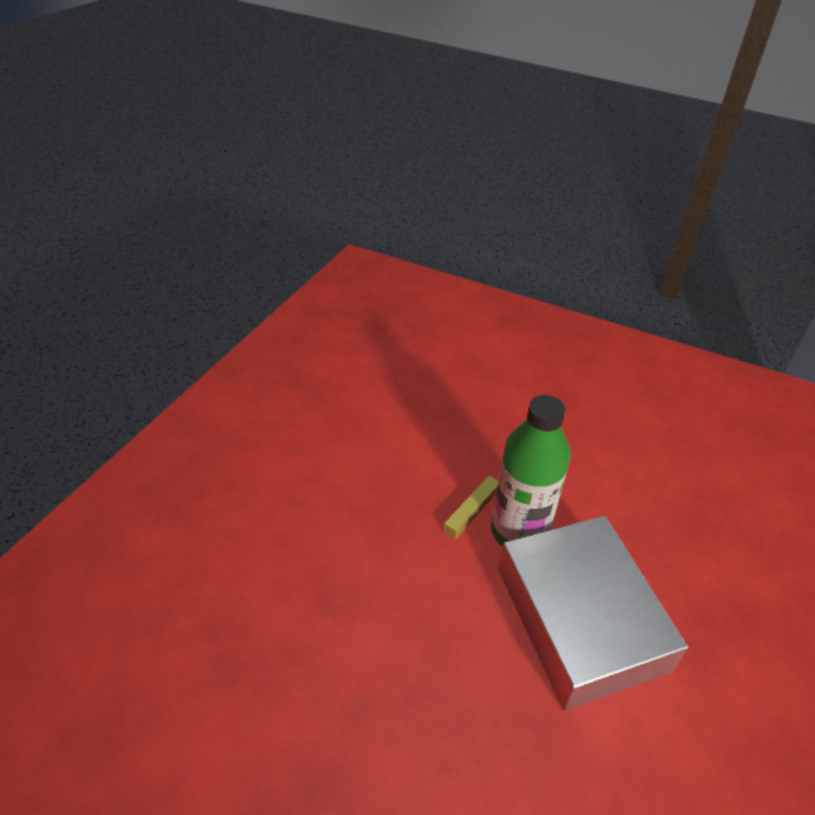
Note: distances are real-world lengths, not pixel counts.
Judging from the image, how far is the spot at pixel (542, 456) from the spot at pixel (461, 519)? ~13 cm.
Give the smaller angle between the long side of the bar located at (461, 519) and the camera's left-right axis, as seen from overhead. ~51°.
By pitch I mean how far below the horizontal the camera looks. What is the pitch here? ~44°.
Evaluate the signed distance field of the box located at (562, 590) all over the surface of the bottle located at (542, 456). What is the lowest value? ~1 cm.
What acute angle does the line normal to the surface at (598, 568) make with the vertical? ~0°.
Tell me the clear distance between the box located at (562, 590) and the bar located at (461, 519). ~5 cm.
